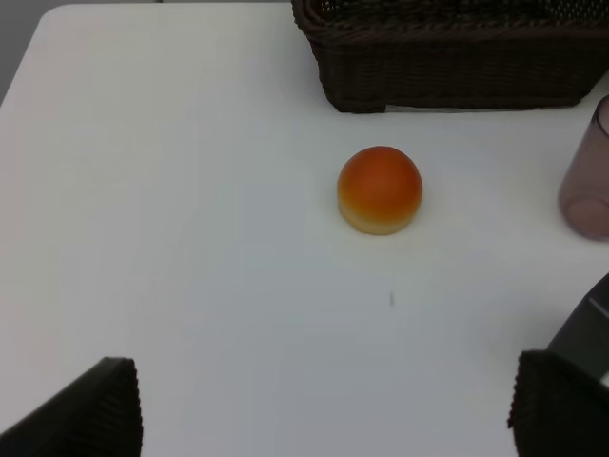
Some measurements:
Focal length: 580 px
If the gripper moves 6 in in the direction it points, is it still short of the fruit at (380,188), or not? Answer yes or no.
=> Yes.
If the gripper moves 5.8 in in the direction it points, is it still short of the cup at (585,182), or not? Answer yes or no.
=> Yes.
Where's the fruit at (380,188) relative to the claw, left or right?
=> I'm going with right.
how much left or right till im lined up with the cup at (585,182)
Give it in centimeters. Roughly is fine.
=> Roughly 19 cm right.
